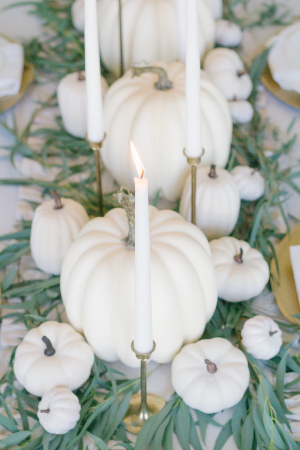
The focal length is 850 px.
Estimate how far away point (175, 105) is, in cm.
152.6
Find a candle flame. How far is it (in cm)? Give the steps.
Pixel: (137, 161)
Endpoints: (130, 141), (142, 177)
Span in the image = sqrt((142 - 130)^2 + (177 - 141)^2) = 38 px
Real span: about 4.5 cm
Distance from the camera = focal length * real span / span in the image = 850 * 4.5 / 38 = 100.7 cm
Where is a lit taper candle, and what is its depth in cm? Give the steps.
Pixel: (142, 263)
Endpoints: (131, 143), (144, 352)
Span in the image = sqrt((144 - 131)^2 + (352 - 143)^2) = 209 px
Real span: about 25.8 cm
Distance from the camera = focal length * real span / span in the image = 850 * 25.8 / 209 = 104.9 cm
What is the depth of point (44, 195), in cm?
165.1
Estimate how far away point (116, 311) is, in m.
1.23
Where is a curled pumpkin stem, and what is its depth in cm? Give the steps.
Pixel: (129, 212)
Endpoints: (124, 187), (132, 248)
Span in the image = sqrt((132 - 124)^2 + (248 - 187)^2) = 62 px
Real span: about 8.4 cm
Distance from the camera = focal length * real span / span in the image = 850 * 8.4 / 62 = 115.2 cm
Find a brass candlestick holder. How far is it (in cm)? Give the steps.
Pixel: (142, 399)
Endpoints: (137, 433), (153, 340)
Span in the image = sqrt((153 - 137)^2 + (433 - 340)^2) = 94 px
Real span: about 13.7 cm
Distance from the camera = focal length * real span / span in the image = 850 * 13.7 / 94 = 123.9 cm
